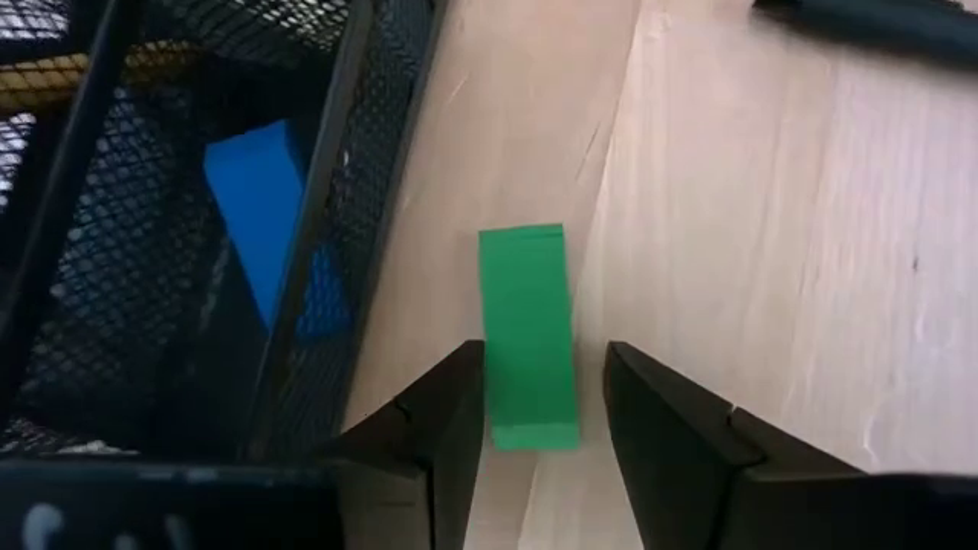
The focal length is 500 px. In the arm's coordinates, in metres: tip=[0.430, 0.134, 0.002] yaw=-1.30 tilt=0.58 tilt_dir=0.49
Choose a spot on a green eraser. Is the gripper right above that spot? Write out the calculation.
Green eraser: pixel (526, 336)
Where the gripper would land: (539, 366)
Gap right in the image: about -0.002 m
Gap up in the image: about 0.007 m
Image right, in the arm's axes = (cos(yaw), sin(yaw)) = (cos(-1.30), sin(-1.30)) = (0.267, -0.964)
Image up, in the arm's axes = (-sin(yaw), cos(yaw)) = (0.964, 0.267)
Move = gap right * image right + gap up * image up = -0.002 * (0.267, -0.964) + 0.007 * (0.964, 0.267) = (0.006, 0.004) m
Target = tip + move = (0.430, 0.134) + (0.006, 0.004) = (0.436, 0.138) m
Length of the move = sqrt(0.006^2 + 0.004^2) = 0.007 m
Lined up (within 0.02 m)? 0.007 < 0.02, so yes
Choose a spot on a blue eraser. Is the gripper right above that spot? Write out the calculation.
Blue eraser: pixel (275, 214)
Where the gripper would land: (539, 366)
Gap right in the image: about -0.061 m
Gap up in the image: about 0.036 m
Image right, in the arm's axes = (cos(yaw), sin(yaw)) = (cos(-1.30), sin(-1.30)) = (0.267, -0.964)
Image up, in the arm's axes = (-sin(yaw), cos(yaw)) = (0.964, 0.267)
Move = gap right * image right + gap up * image up = -0.061 * (0.267, -0.964) + 0.036 * (0.964, 0.267) = (0.018, 0.068) m
Target = tip + move = (0.430, 0.134) + (0.018, 0.068) = (0.448, 0.202) m
Length of the move = sqrt(0.018^2 + 0.068^2) = 0.070 m
Lined up (within 0.02 m)? 0.070 >= 0.02, so no
